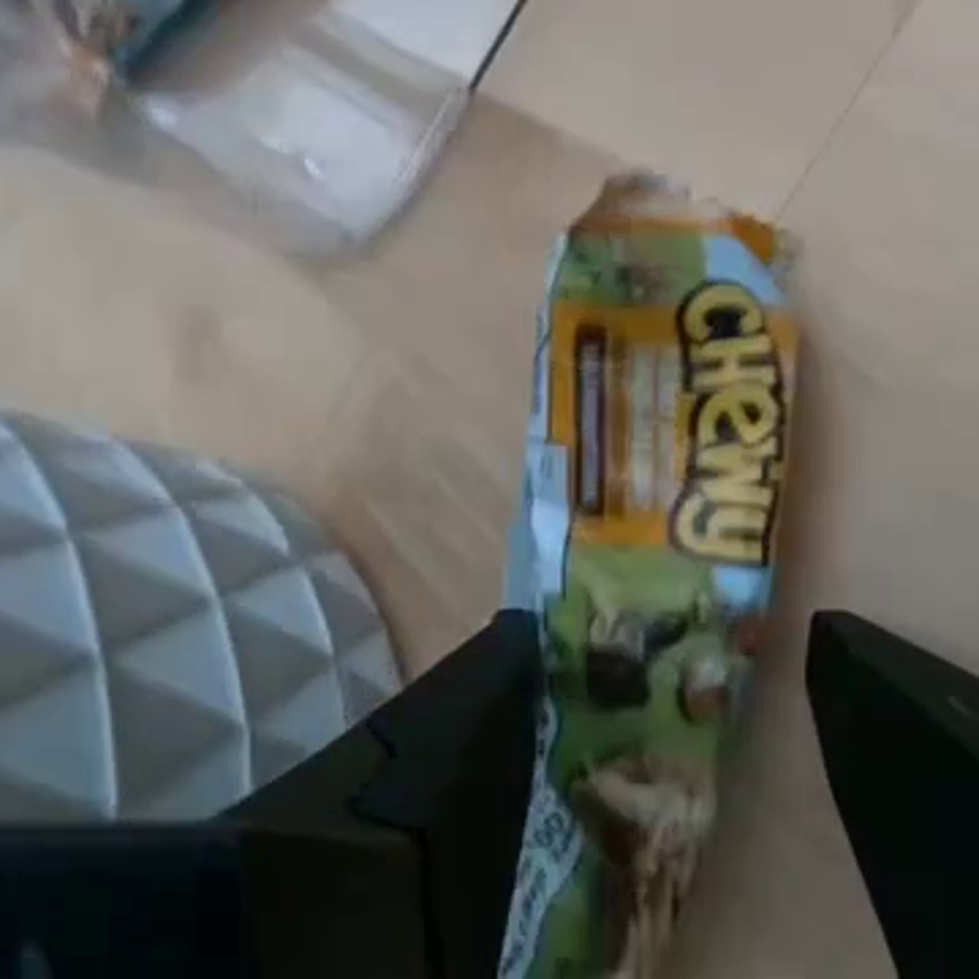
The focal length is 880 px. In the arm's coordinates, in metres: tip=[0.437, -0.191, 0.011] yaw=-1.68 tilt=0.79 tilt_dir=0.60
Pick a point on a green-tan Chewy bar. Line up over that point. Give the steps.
Green-tan Chewy bar: pixel (656, 518)
Going straight down, the gripper lands at: (673, 642)
Error right in the picture ≈ 0.000 m
Error up in the picture ≈ 0.015 m
Picture right, in the arm's axes = (cos(yaw), sin(yaw)) = (cos(-1.68), sin(-1.68)) = (-0.109, -0.994)
Picture up, in the arm's axes = (-sin(yaw), cos(yaw)) = (0.994, -0.109)
Move = error right × picture right + error up × picture up = 0.000 × (-0.109, -0.994) + 0.015 × (0.994, -0.109) = (0.015, -0.002) m
Goal = tip + move = (0.437, -0.191) + (0.015, -0.002) = (0.452, -0.193) m
Distance to move = √(0.015² + (-0.002)²) = 0.015 m
Already lined up (within 0.02 m)? 0.015 < 0.02, so yes
